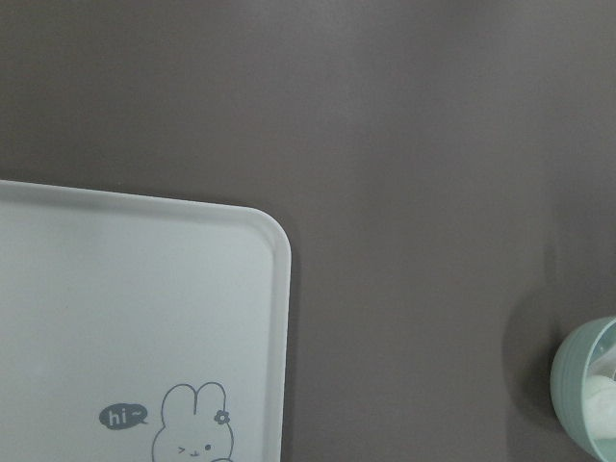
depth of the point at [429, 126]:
39.5 centimeters.
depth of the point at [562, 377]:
38.5 centimeters.
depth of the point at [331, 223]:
35.1 centimeters.
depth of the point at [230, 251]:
31.9 centimeters.
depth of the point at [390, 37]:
38.6 centimeters.
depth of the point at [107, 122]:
29.5 centimeters.
